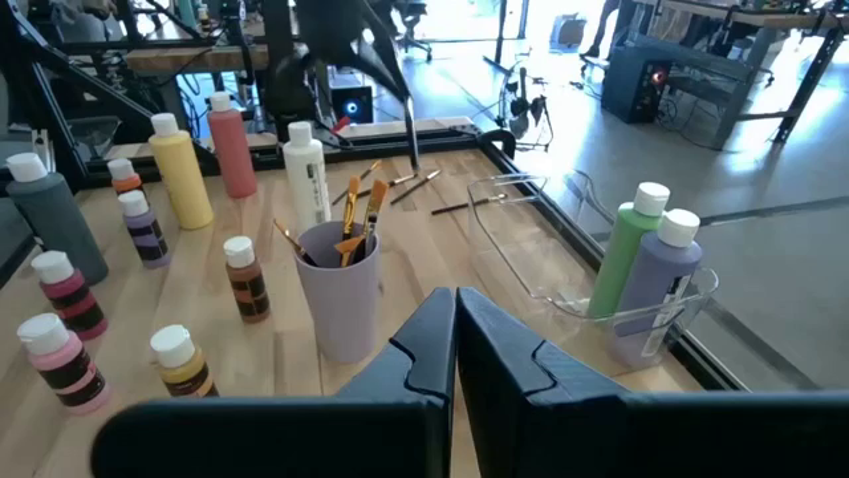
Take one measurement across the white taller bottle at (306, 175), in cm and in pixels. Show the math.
Actual size ≈ 4.7 cm
Edges: (288, 179), (324, 172)
Apparent size = √((324 − 288)² + (179 − 172)²) = 37 px
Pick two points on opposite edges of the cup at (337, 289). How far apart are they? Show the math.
Actual size ≈ 14.1 cm
Edges: (337, 221), (337, 360)
Apparent size = 360 − 221 = 139 px
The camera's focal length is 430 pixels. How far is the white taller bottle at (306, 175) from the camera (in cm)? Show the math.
Distance = focal length × actual size ÷ apparent size = 430 × 4.7 ÷ 37 = 54.6 cm
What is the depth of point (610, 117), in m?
3.361
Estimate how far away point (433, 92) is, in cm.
367.0
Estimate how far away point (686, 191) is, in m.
2.420
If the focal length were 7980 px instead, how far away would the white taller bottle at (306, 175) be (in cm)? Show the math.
Distance = focal length × actual size ÷ apparent size = 7980 × 4.7 ÷ 37 = 1013.7 cm
